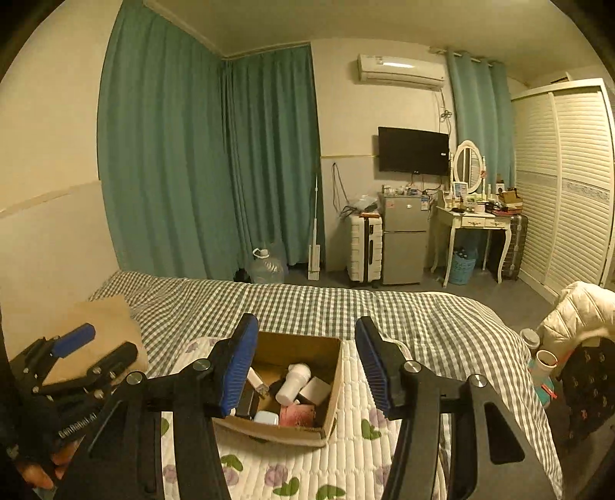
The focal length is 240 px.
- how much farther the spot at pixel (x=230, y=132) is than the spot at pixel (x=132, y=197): 1.08 m.
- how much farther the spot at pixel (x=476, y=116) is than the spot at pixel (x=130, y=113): 0.77 m.
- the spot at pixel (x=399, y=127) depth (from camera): 1.90 m.
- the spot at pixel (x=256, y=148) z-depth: 2.20 m.
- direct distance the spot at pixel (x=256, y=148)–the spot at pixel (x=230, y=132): 0.33 m.
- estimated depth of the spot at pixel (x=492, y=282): 1.84 m.
